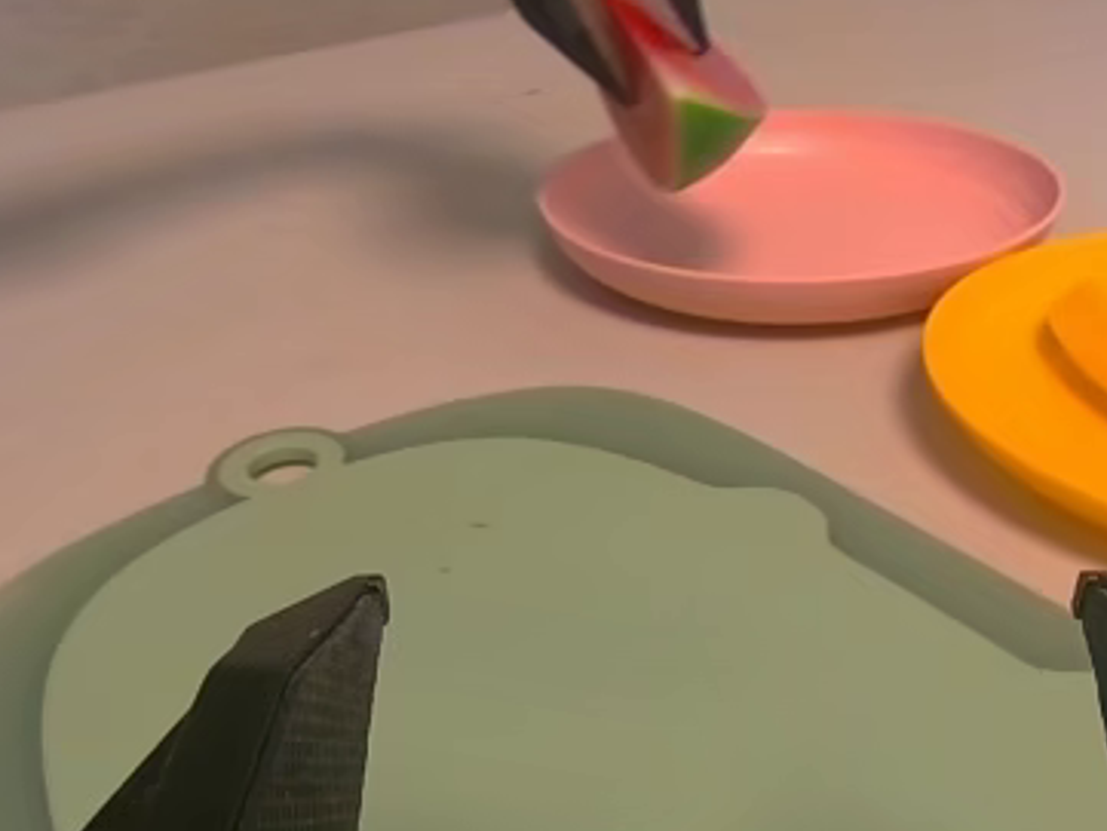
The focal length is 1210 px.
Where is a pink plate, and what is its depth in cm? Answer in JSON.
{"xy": [850, 216], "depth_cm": 45.6}
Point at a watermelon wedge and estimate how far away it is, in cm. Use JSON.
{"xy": [694, 108], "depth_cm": 38.2}
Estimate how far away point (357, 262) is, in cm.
45.9
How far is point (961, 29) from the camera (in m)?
0.70
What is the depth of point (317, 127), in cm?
60.2
